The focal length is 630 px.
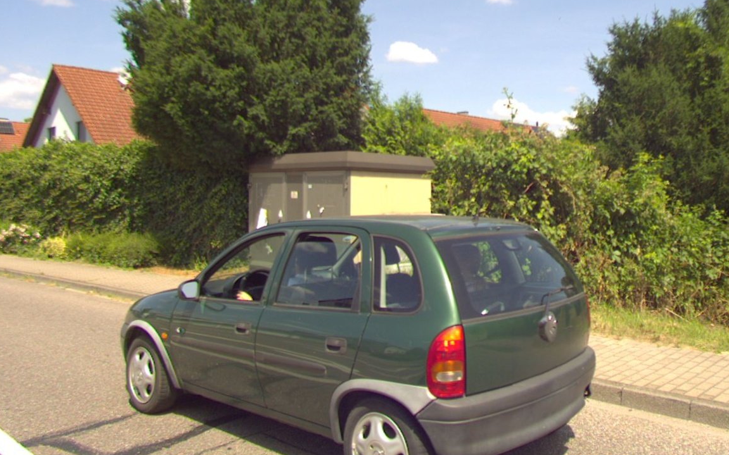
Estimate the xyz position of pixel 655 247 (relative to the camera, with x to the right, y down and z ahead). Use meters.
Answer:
(4.71, 0.33, 9.71)

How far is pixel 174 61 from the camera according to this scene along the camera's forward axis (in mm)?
11570

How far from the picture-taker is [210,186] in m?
13.5

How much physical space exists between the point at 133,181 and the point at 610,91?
39.5 feet

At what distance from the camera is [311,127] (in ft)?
39.4

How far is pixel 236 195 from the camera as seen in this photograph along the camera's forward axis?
42.7 feet

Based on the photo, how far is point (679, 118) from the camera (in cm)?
1286

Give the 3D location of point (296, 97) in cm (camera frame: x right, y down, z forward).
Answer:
(-124, -242, 1218)

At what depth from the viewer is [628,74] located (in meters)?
13.7

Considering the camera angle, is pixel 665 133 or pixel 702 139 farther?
pixel 665 133

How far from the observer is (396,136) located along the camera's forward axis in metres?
13.3

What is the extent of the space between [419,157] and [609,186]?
17.8 ft

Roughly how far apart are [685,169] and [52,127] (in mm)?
31613

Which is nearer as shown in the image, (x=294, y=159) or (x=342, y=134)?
(x=294, y=159)

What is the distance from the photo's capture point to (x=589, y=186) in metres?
8.21

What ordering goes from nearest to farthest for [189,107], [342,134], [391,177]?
1. [391,177]
2. [189,107]
3. [342,134]

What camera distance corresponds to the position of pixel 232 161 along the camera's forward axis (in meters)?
12.6

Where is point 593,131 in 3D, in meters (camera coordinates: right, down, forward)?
(7.33, -2.98, 19.31)

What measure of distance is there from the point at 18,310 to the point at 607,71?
13.9 m

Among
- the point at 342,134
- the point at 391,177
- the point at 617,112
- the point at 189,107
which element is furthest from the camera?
the point at 617,112

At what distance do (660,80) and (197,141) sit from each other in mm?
9523

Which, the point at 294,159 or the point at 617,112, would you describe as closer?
the point at 294,159

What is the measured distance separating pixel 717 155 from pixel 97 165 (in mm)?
14426
